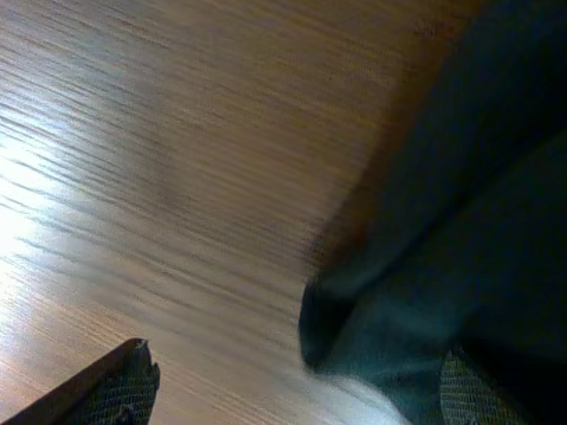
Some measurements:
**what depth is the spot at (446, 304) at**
Around 9.5 centimetres

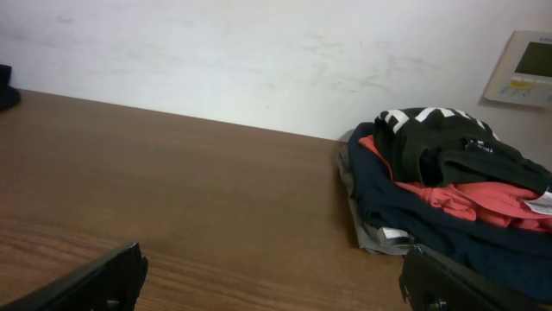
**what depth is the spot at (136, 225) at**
Around 33.5 centimetres

